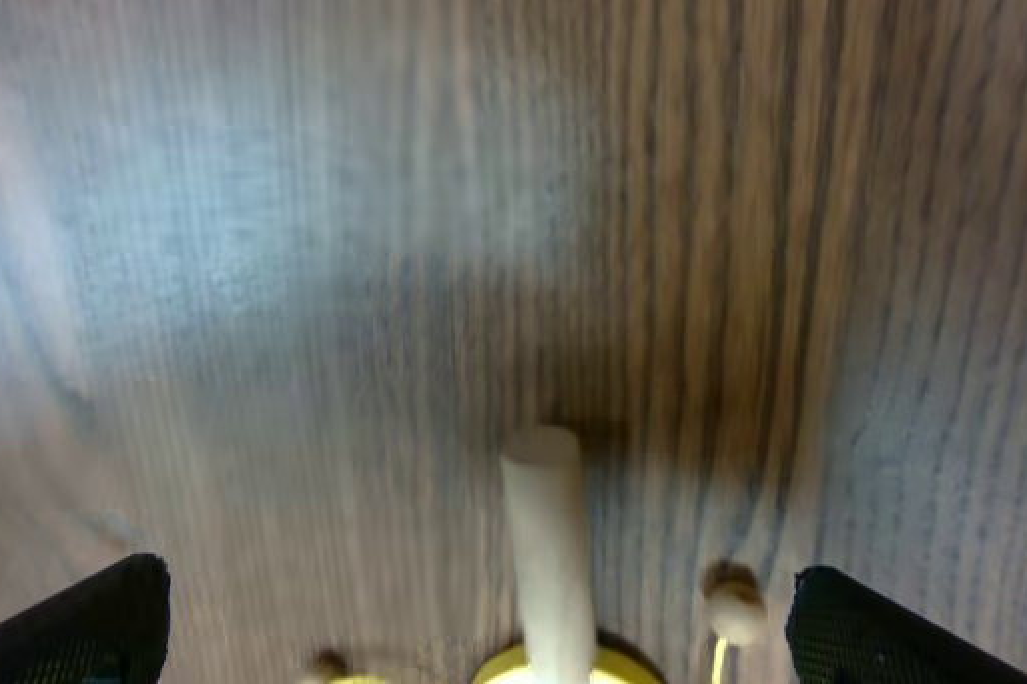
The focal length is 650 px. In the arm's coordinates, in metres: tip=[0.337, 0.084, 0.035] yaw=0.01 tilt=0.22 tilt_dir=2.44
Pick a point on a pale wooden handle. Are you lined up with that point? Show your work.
Pale wooden handle: pixel (545, 489)
Where the gripper would land: (504, 495)
Error right in the image ≈ 0.008 m
Error up in the image ≈ 0.002 m
Image right, in the arm's axes = (cos(yaw), sin(yaw)) = (cos(0.01), sin(0.01)) = (1.000, 0.010)
Image up, in the arm's axes = (-sin(yaw), cos(yaw)) = (-0.010, 1.000)
Move = error right · image right + error up · image up = 0.008 · (1.000, 0.010) + 0.002 · (-0.010, 1.000) = (0.008, 0.002) m
New position = tip + move = (0.337, 0.084) + (0.008, 0.002) = (0.345, 0.086) m
Distance to move = √(0.008² + 0.002²) = 0.008 m
Lined up (within 0.02 m)? 0.008 < 0.02, so yes
